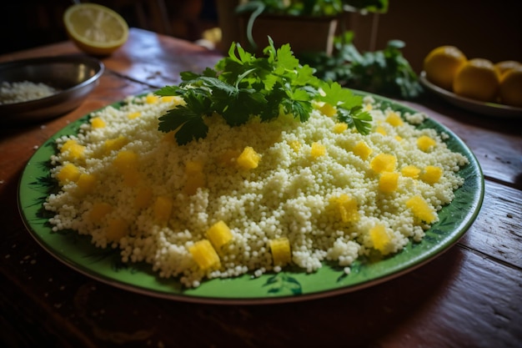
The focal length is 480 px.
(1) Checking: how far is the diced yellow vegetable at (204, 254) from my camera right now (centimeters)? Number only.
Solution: 30.5
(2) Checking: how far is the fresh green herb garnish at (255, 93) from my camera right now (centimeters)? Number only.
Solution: 38.4
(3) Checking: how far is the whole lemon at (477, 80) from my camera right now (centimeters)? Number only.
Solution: 55.3
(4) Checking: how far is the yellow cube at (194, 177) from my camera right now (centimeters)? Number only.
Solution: 35.0
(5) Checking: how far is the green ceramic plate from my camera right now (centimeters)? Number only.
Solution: 29.5
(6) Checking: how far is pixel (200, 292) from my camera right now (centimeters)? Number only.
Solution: 28.9
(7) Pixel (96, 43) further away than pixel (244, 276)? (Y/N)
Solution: Y
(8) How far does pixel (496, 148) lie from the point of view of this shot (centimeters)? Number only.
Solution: 49.2
